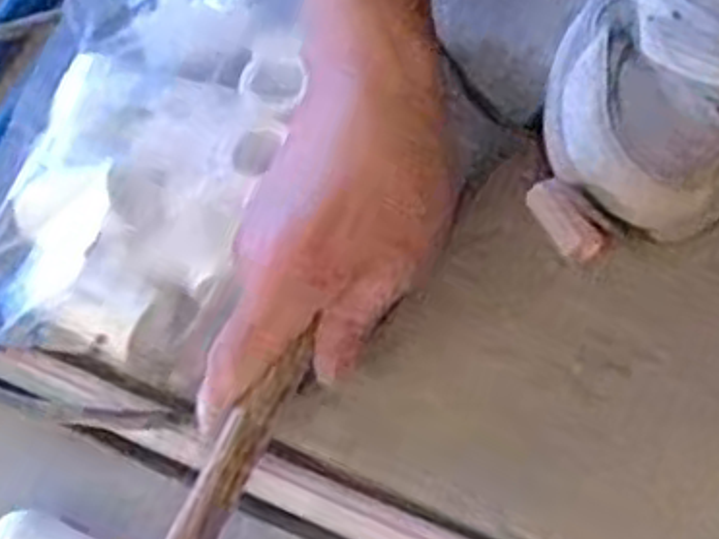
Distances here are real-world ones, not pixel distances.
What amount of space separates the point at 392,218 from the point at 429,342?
9.7 centimetres

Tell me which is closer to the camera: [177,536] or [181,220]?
[177,536]

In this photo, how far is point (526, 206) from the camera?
1.740 feet

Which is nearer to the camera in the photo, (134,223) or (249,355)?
(249,355)

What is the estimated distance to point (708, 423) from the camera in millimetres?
489

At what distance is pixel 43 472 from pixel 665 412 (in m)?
0.272

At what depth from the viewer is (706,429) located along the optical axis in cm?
48.8

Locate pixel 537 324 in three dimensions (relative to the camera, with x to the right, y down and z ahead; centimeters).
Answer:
(8.1, 2.5, 51.0)

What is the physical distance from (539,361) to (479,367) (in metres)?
0.027

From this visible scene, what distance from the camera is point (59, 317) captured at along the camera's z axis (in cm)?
49.4

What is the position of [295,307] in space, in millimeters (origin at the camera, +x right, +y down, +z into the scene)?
(-24, 14, 427)

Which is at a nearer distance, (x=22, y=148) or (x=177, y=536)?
(x=177, y=536)

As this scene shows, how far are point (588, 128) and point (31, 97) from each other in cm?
26.8

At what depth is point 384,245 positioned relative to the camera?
42.6cm

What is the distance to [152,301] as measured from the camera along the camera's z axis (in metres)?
0.504

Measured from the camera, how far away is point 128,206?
1.655 ft

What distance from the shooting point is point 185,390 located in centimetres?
51.2

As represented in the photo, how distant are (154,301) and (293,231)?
0.353 ft

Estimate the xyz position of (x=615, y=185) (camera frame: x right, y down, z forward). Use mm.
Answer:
(114, -38, 501)

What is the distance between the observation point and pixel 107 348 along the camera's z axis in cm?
49.8

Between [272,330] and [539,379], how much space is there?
13.4 cm
